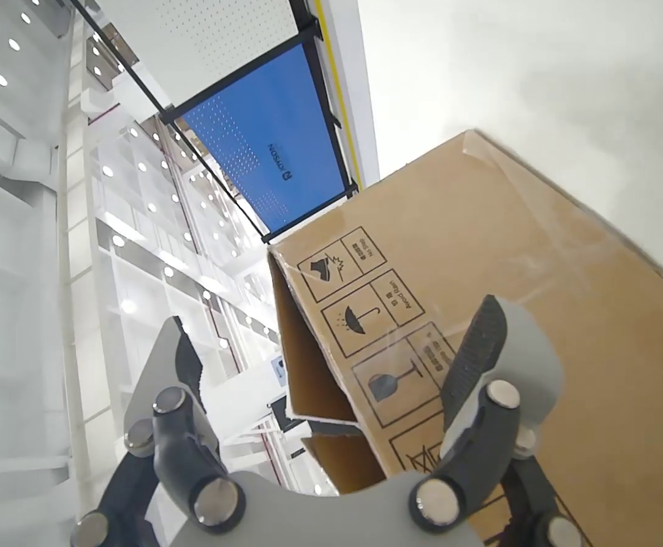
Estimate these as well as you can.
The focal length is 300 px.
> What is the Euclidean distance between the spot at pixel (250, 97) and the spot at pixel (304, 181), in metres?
0.77
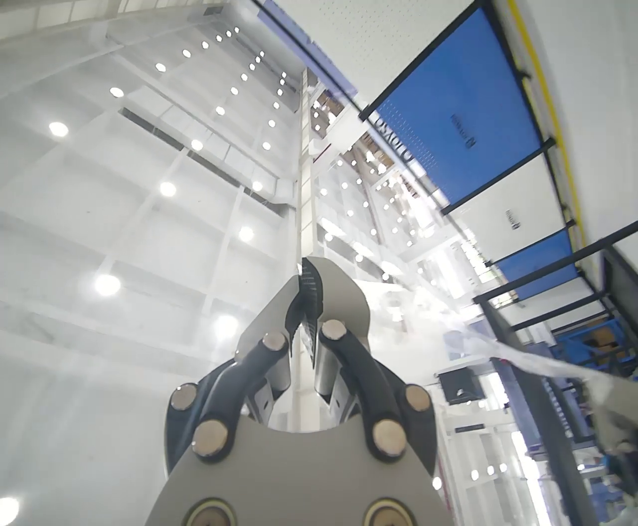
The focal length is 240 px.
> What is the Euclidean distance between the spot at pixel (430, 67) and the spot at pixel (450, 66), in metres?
0.14
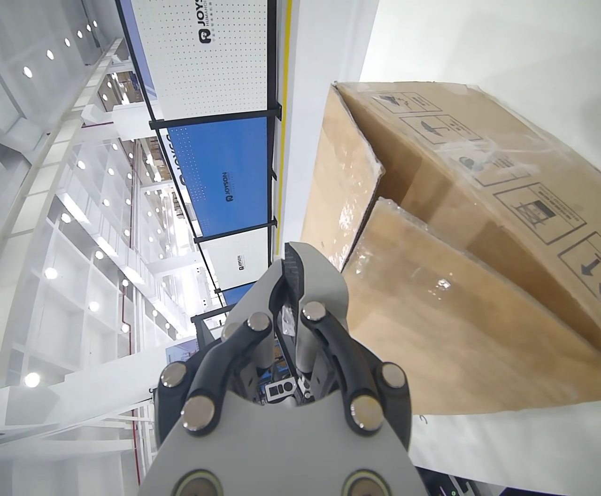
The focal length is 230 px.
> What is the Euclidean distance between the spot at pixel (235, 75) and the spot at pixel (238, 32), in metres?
0.30
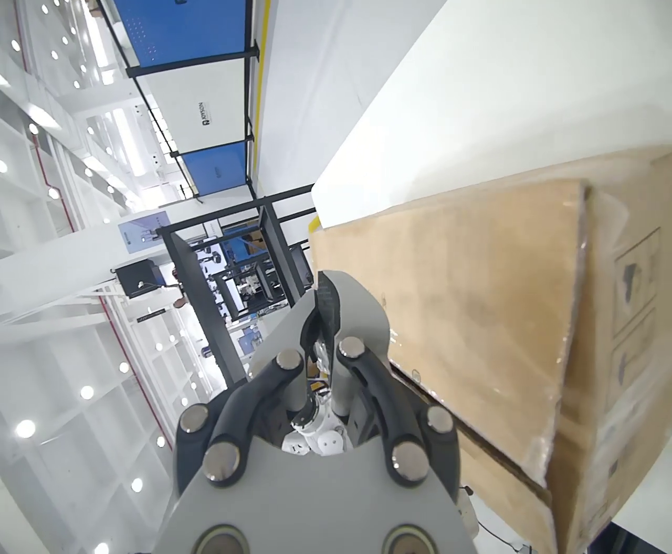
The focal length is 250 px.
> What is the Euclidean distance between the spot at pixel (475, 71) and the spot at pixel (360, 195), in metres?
0.28
